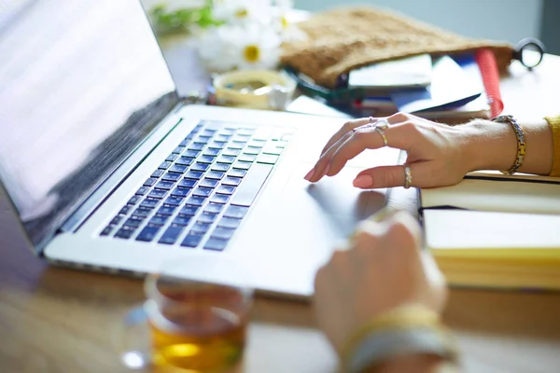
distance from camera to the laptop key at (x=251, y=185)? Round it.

Approximately 104 cm.

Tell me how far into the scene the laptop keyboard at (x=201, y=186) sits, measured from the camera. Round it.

Approximately 104 cm.

